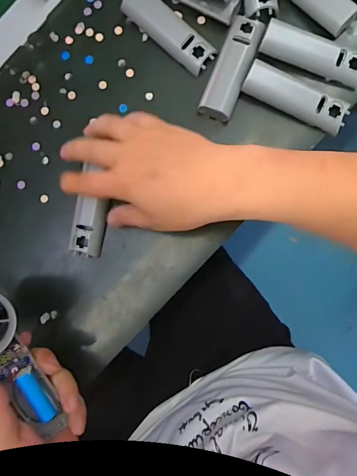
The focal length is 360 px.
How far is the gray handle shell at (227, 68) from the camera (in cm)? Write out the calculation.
Opposite edges: (251, 19), (211, 117)
Physical size ≈ 10.5 cm
Apparent size = √((251 − 211)² + (117 − 19)²) = 106 px
Distance from the camera = focal length × physical size ÷ apparent size = 360 × 10.5 ÷ 106 = 35.7 cm
